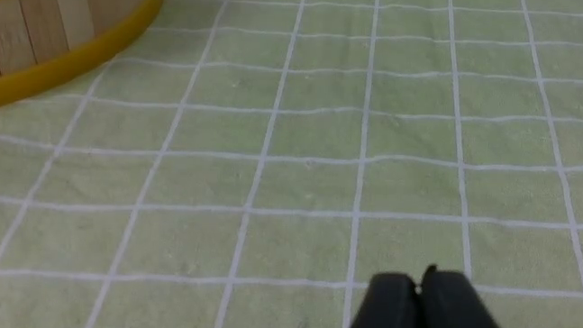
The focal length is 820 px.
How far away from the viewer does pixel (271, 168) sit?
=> approximately 0.387 m
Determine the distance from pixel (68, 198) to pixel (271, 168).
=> approximately 0.090 m
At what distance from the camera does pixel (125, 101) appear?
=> approximately 0.434 m
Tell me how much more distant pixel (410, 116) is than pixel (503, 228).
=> approximately 0.069 m
